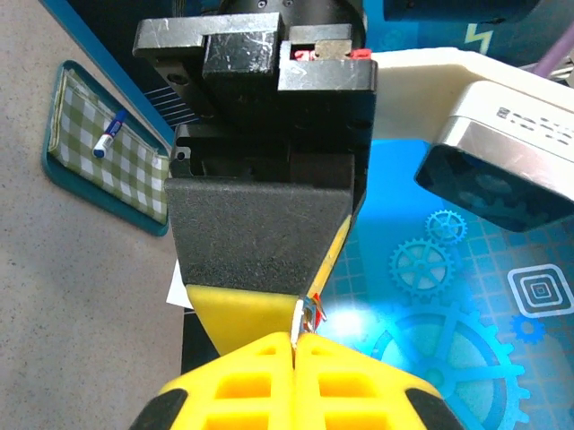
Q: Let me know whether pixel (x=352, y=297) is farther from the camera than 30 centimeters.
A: yes
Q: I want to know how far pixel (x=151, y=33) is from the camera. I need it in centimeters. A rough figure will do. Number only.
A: 9
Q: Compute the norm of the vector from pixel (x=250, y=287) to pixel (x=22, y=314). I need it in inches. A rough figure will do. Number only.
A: 18
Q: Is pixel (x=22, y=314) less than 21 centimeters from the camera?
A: no
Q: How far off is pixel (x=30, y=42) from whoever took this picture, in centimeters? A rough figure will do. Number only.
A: 50
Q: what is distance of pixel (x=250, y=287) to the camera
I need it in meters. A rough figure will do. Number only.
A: 0.10
